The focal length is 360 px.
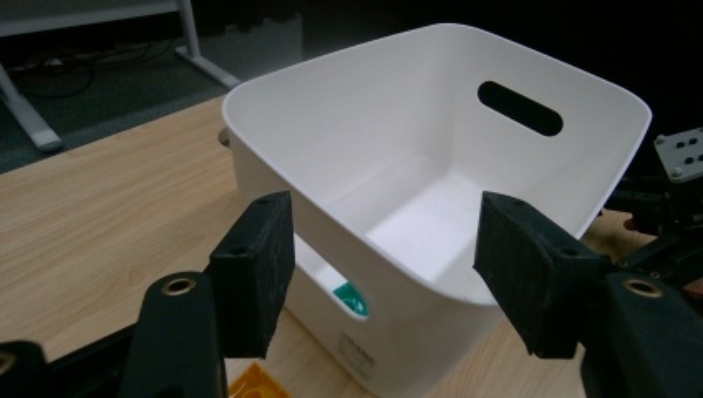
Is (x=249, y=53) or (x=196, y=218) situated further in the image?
(x=249, y=53)

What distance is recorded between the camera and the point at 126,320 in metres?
0.248

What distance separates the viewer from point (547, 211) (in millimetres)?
311

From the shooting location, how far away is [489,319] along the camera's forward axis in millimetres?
134

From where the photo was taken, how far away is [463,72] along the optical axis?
34.3 cm

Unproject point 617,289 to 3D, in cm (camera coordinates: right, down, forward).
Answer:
(4.7, 1.6, 6.3)

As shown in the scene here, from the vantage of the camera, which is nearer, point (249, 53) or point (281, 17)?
point (249, 53)

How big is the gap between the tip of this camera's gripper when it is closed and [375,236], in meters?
0.210

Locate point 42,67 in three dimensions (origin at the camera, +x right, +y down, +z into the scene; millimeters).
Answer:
(-1354, -579, 1562)

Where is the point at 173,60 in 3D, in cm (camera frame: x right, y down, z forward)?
(-89.3, -69.6, 178.8)

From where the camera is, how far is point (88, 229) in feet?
0.968

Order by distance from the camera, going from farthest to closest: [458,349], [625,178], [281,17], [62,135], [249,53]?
[281,17]
[249,53]
[62,135]
[625,178]
[458,349]

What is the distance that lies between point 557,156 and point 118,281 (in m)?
0.375

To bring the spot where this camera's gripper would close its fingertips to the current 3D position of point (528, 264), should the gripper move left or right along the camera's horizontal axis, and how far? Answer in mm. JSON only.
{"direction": "right", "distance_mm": 28}

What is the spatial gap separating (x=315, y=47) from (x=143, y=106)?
2.525ft

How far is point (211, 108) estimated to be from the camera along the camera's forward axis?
0.439m

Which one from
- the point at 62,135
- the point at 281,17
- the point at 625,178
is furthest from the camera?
the point at 281,17

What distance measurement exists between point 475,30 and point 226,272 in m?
0.327

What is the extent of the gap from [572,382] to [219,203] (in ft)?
1.049

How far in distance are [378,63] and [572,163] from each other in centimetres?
18.6

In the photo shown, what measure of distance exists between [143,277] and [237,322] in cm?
24.4

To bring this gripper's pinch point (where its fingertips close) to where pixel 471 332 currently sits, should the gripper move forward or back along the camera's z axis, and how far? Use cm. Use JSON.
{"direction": "forward", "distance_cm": 2.7}

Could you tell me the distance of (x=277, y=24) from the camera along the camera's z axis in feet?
7.517

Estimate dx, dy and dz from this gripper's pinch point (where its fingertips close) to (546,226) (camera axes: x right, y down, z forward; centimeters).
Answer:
(3.4, -0.2, -3.4)

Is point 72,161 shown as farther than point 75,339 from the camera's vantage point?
Yes

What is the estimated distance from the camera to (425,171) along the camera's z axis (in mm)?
395

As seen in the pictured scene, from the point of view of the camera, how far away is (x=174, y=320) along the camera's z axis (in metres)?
0.057
